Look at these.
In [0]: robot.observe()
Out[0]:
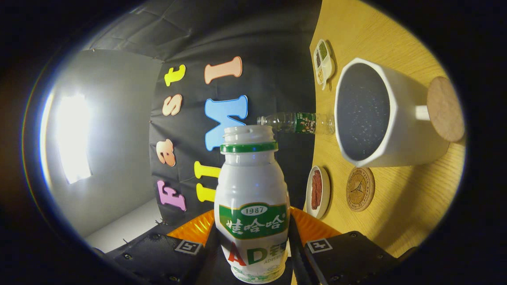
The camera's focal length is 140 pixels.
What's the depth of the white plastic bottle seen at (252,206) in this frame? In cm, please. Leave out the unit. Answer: 8.1
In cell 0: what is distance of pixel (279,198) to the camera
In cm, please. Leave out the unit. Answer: 8.9
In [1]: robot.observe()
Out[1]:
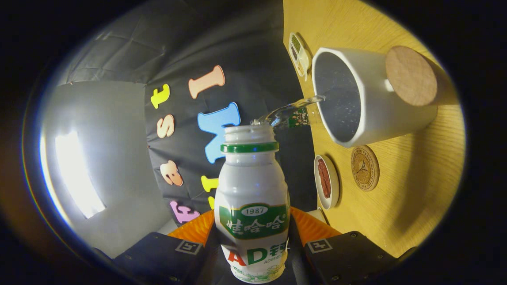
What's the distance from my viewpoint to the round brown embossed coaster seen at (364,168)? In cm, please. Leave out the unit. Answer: 16.7
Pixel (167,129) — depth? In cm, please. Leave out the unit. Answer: 100.8
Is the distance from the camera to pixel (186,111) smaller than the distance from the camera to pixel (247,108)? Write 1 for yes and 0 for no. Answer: 0
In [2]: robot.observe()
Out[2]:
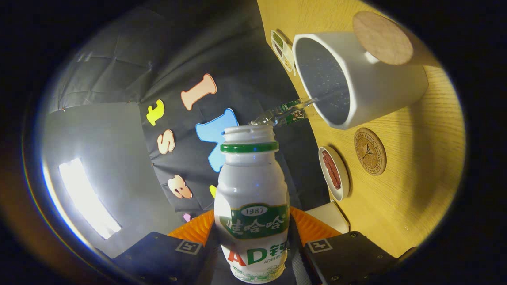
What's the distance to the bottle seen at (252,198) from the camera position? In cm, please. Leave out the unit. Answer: 8.3
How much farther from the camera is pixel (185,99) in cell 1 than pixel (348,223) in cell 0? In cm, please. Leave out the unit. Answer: 76.1
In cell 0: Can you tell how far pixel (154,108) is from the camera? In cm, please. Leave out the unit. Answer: 107.1
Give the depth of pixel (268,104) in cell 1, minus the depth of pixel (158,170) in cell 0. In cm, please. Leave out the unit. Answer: -29.6
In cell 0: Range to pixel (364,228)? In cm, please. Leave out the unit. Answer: 11.7
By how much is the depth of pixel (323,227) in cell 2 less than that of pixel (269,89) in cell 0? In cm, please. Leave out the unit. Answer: 68.5
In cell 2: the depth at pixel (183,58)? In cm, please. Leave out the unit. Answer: 76.9
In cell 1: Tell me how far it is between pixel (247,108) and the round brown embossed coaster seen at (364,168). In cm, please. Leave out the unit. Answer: 71.9
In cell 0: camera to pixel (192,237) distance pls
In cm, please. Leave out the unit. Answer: 7.2
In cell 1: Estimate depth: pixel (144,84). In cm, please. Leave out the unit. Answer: 97.3
